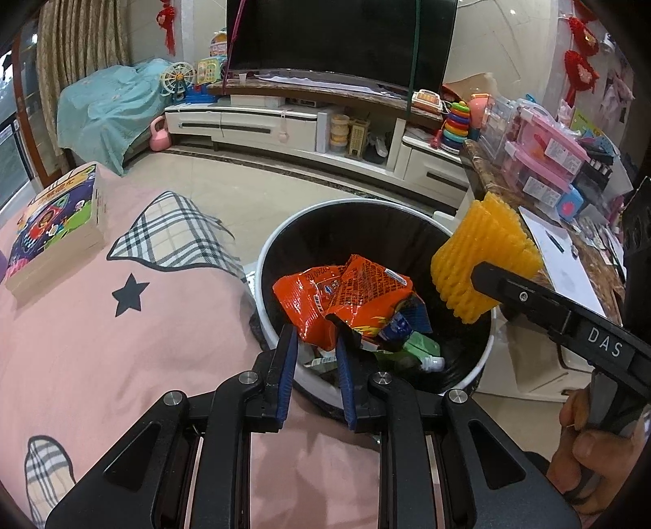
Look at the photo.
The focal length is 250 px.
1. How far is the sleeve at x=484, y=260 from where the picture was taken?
~12.3 cm
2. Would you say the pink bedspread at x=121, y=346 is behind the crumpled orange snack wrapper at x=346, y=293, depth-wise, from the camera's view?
yes
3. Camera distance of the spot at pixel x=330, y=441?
~13.3 cm
